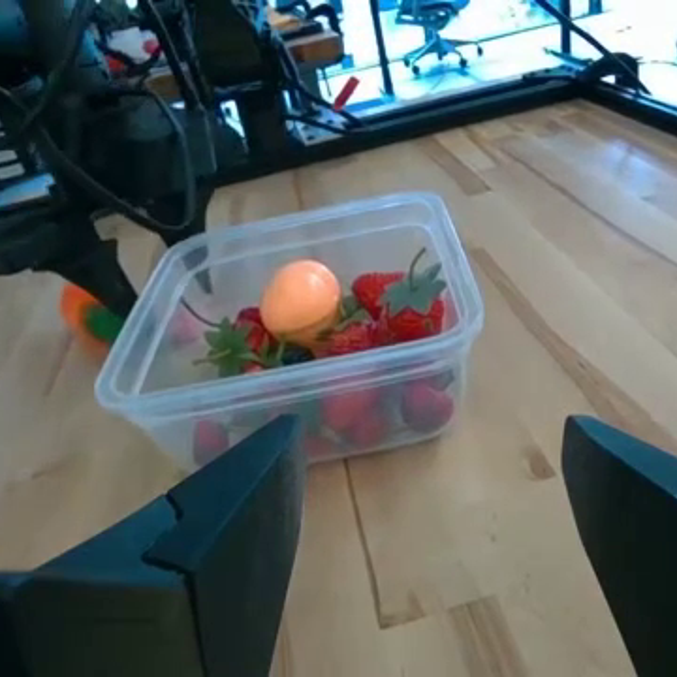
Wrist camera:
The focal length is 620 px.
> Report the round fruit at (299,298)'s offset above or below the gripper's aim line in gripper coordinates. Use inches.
The up/down move of the end effector in its own frame that lines it up with the round fruit at (299,298) is 1.2in down.
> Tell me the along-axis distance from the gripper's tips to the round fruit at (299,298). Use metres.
In the pointing direction, the distance still to close between the jaws and the round fruit at (299,298) is 0.190m.
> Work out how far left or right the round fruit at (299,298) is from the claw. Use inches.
The side-to-side move that centers the gripper on the round fruit at (299,298) is 2.2in left.
